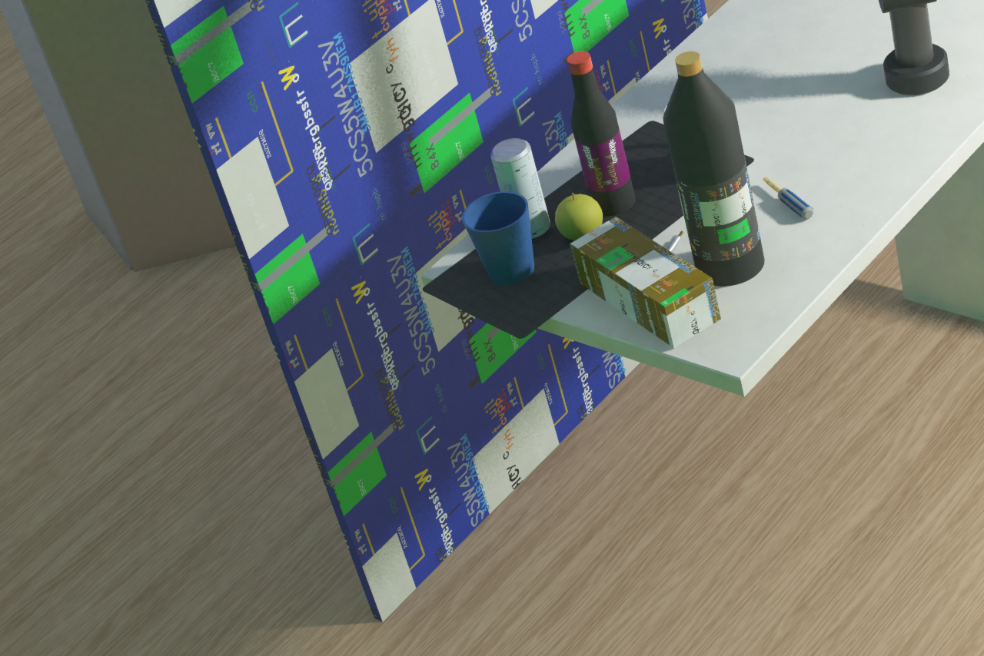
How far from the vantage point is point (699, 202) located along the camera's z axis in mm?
2740

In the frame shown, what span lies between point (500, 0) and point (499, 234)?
30.00 inches

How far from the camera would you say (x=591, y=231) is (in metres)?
2.858

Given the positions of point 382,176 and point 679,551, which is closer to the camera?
point 382,176

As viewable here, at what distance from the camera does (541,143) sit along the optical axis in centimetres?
368.1

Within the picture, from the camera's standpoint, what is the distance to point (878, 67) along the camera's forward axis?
312.4 cm

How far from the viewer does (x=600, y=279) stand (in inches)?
111.15

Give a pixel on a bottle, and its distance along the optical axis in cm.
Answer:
(712, 177), 271.3 cm

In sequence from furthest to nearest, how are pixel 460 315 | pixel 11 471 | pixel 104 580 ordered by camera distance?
pixel 11 471, pixel 104 580, pixel 460 315

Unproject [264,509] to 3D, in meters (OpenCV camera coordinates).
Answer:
(-0.402, 0.322, 3.979)

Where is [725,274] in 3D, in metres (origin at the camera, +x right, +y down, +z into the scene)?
(0.291, -0.067, 2.803)

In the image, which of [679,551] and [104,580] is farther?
[104,580]

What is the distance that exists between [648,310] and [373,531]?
1004mm

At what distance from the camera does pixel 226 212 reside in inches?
125.88

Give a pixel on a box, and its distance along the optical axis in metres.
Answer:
(646, 282), 2.748 metres

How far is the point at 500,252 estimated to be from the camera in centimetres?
287.9

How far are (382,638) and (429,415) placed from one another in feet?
1.223

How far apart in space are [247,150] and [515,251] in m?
0.501

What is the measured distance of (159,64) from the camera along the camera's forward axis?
14.408 feet
